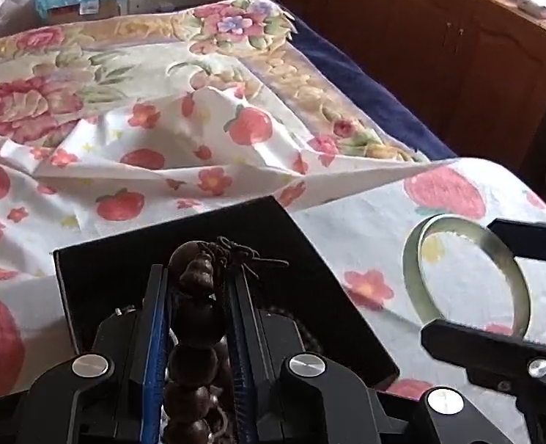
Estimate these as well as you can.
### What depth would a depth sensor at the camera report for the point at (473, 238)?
0.20 meters

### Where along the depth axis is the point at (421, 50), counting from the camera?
1.45 meters

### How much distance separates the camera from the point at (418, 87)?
1.52 meters

